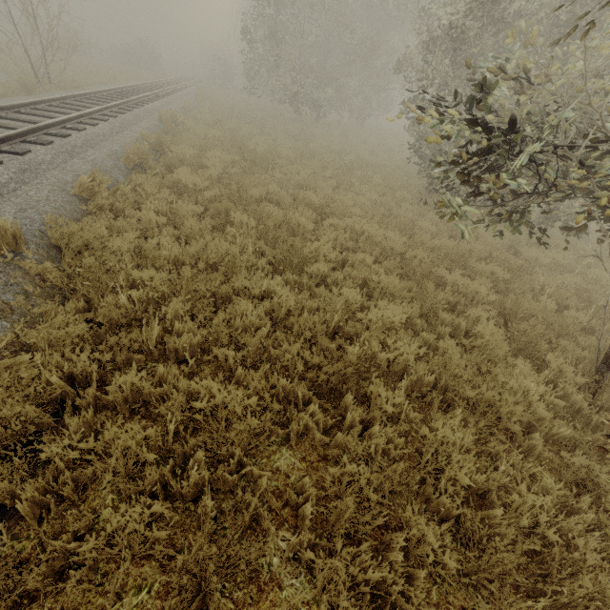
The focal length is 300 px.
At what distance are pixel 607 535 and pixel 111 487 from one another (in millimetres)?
4325

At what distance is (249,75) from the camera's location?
2266cm

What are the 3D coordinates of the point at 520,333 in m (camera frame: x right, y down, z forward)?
(3.45, 0.45, 4.88)

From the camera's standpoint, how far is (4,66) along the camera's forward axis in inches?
728

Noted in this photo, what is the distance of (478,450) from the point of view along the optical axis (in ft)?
10.1

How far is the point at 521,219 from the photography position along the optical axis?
18.8ft

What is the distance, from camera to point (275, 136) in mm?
15352

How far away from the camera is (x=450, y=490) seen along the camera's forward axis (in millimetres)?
2742

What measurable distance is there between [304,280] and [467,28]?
846 cm

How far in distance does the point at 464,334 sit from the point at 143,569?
5.03 metres

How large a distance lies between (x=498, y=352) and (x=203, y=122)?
54.7ft

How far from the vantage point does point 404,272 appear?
6418 millimetres

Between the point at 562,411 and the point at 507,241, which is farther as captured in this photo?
the point at 507,241

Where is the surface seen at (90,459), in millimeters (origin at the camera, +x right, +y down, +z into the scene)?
(-1705, 1229, 2420)

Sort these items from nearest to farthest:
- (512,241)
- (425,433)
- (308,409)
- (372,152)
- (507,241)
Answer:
(425,433)
(308,409)
(507,241)
(512,241)
(372,152)

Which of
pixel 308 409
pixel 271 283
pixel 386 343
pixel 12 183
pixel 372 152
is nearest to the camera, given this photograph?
pixel 308 409

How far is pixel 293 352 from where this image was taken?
346cm

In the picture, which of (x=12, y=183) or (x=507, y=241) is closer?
(x=12, y=183)

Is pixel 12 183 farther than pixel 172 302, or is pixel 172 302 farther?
pixel 12 183

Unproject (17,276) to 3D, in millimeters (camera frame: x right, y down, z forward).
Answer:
(-3533, -346, 3750)

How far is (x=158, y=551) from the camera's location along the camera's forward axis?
6.95 ft

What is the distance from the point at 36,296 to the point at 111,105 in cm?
1144

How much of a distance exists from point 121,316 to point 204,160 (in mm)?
6940
